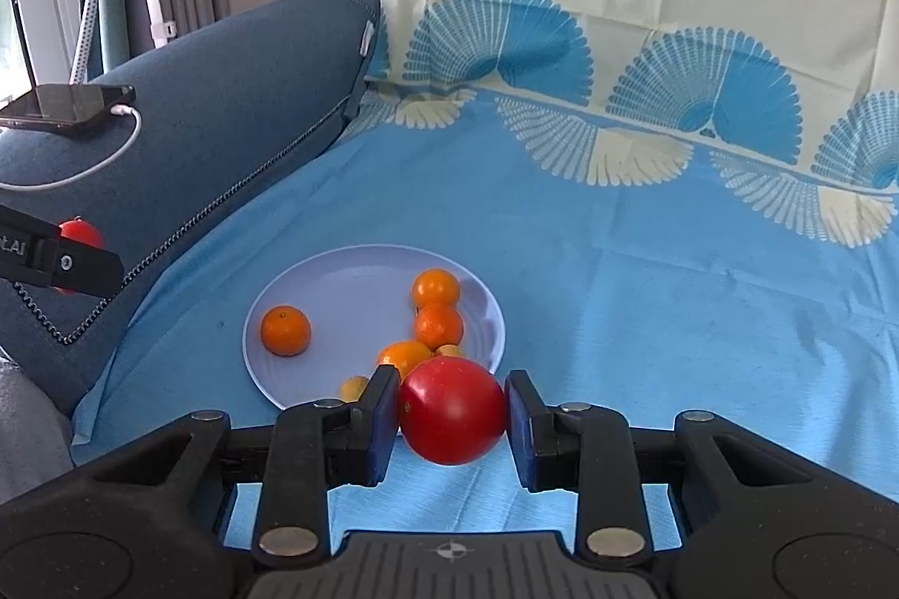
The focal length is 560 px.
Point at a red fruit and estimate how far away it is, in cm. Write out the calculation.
Location: (453, 411)
Edge pixels: (452, 357), (452, 464)
Span in pixels = 464 - 357 = 107 px
Real span ≈ 2.6 cm
Depth = focal length · real span / span in pixels = 560 · 2.6 / 107 = 13.6 cm
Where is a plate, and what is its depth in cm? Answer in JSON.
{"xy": [354, 290], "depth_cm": 45.7}
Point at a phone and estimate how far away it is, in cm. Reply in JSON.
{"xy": [66, 110], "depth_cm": 38.6}
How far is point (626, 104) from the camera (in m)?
0.69
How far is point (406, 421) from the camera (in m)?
0.13
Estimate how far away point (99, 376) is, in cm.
36.6
